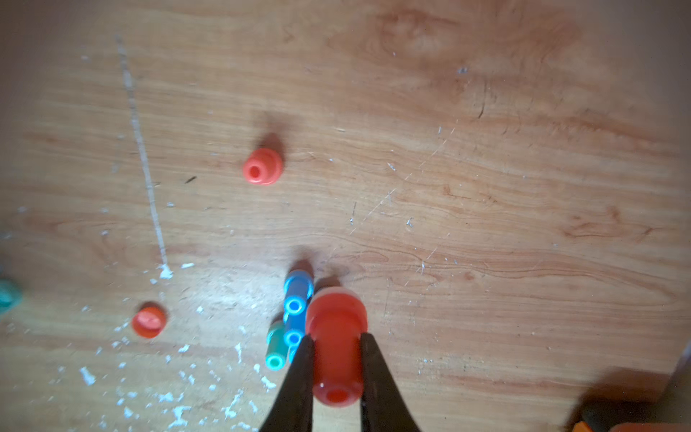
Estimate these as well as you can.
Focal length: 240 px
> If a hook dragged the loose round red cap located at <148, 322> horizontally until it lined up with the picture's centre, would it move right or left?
right
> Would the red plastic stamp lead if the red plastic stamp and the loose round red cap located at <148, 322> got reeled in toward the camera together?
yes
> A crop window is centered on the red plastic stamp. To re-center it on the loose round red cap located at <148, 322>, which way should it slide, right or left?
left
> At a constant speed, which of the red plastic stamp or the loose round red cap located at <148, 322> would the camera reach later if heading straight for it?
the loose round red cap
